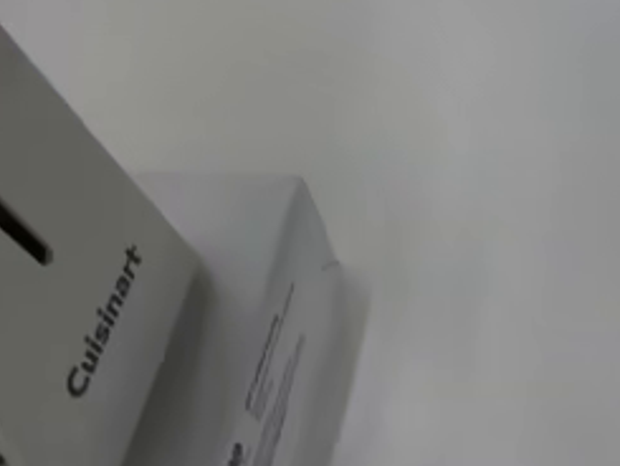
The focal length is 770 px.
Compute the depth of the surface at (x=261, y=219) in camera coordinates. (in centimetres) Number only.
25.6

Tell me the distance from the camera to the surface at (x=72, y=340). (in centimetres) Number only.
19.4

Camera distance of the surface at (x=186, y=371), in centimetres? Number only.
23.0

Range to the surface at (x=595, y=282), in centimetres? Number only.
27.2

